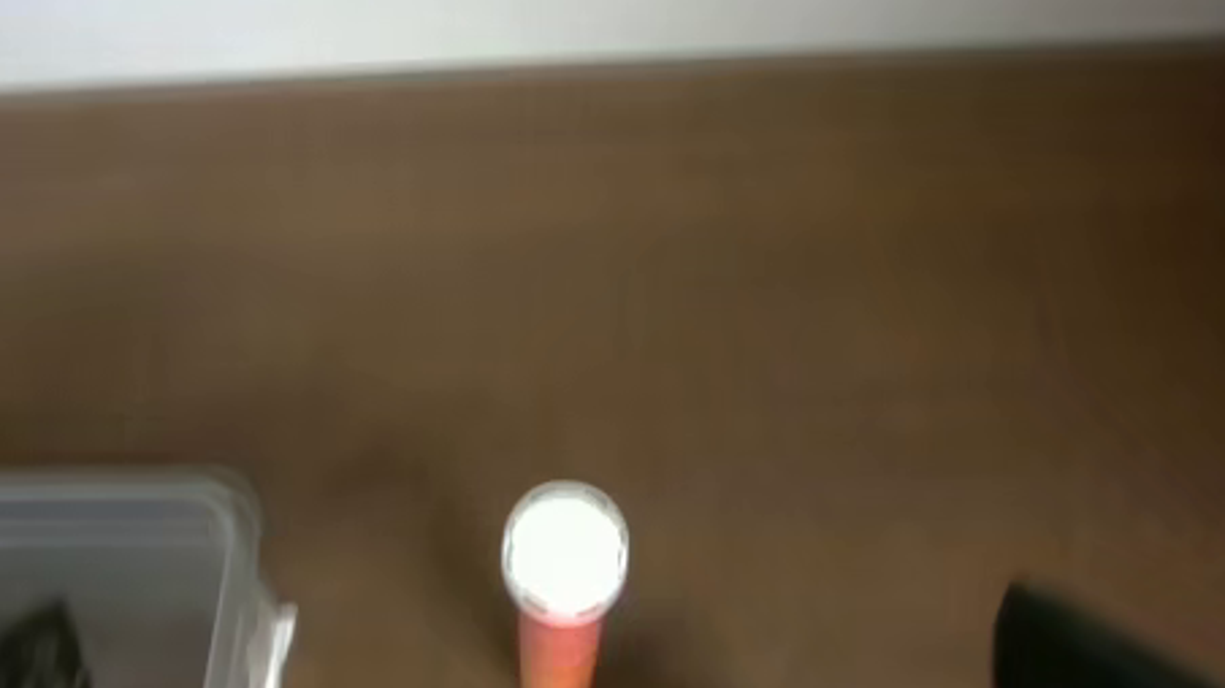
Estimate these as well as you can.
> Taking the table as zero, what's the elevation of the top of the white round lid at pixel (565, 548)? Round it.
5 inches
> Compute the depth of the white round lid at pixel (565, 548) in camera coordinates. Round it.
10 inches
